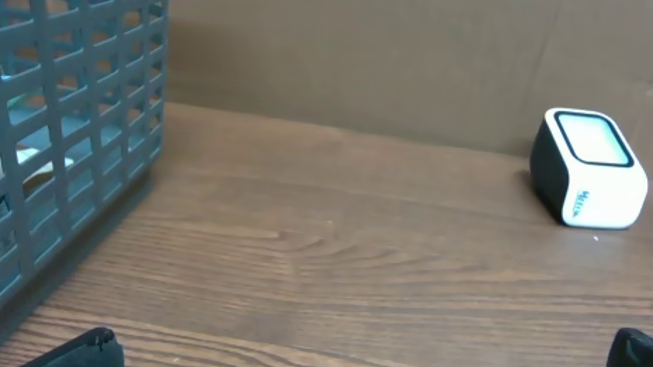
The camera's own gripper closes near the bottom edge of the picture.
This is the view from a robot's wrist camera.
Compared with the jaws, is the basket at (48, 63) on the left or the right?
Going by the photo, left.
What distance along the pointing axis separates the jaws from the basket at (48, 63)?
Close to 17.2 centimetres.
